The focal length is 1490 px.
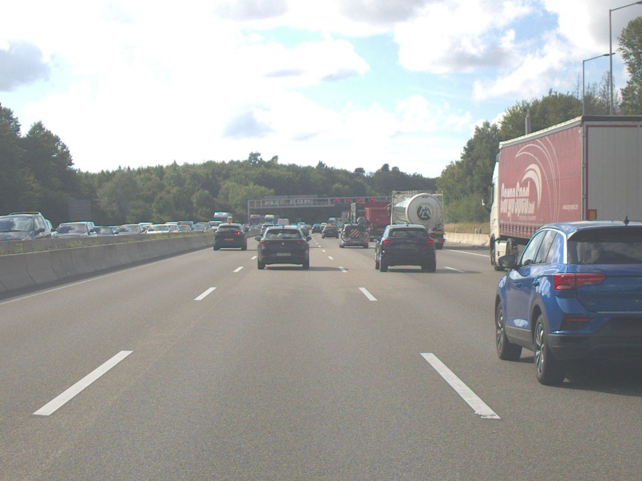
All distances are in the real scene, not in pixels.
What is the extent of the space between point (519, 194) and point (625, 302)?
34.5m

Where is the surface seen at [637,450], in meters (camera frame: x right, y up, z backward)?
(2.13, -1.41, -10.05)

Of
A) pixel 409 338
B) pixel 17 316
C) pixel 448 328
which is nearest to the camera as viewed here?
pixel 409 338

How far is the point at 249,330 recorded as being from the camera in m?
21.2

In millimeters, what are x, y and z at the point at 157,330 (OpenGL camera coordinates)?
(-2313, -1259, -21015)

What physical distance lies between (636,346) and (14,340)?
964 centimetres

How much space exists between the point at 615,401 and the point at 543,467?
357 cm

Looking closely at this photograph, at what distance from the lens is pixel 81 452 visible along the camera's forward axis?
9928 millimetres

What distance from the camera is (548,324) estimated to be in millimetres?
14163

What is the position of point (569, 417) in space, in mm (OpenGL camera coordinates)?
(2001, -1417, -11998)

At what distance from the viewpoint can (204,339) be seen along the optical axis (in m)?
19.4

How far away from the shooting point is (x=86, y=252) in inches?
1671

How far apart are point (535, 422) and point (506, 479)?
2.62 metres

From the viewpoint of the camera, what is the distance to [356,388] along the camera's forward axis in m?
13.8

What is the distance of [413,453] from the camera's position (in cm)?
988

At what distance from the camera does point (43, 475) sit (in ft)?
29.7

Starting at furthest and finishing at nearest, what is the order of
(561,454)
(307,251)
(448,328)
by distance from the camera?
(307,251)
(448,328)
(561,454)

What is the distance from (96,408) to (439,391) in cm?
319

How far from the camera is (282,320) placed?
76.1 ft

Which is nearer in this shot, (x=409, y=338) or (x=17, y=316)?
(x=409, y=338)

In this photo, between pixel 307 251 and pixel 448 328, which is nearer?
pixel 448 328

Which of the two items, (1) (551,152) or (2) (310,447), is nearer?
(2) (310,447)

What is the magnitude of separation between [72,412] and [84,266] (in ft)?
98.6
